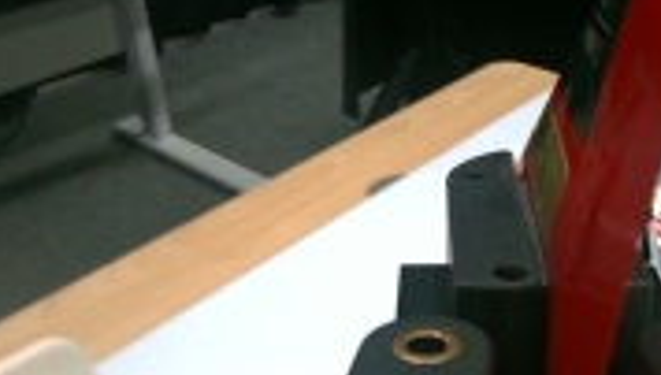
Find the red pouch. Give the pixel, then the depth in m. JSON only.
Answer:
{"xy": [636, 128], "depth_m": 0.069}

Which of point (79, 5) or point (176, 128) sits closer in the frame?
point (79, 5)

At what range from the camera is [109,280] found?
0.505m

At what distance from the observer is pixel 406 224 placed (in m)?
0.502

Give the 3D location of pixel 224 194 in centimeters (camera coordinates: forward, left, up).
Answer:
(182.9, 22.1, -2.0)

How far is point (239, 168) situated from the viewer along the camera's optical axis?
1874 millimetres

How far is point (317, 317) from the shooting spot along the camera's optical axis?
0.431m

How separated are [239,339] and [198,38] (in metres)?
2.348

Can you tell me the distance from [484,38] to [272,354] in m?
1.239

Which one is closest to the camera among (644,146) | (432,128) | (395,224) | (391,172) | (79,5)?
(644,146)

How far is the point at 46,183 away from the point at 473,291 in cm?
196.2

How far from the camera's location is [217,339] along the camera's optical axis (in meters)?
0.422

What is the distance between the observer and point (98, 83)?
2421 millimetres

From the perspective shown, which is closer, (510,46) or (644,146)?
(644,146)

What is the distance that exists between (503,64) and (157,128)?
4.553 feet

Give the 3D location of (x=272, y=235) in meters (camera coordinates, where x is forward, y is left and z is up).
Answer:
(0.524, 0.034, -0.031)

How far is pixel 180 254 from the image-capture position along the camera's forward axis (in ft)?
1.699

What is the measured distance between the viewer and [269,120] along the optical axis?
7.056 ft
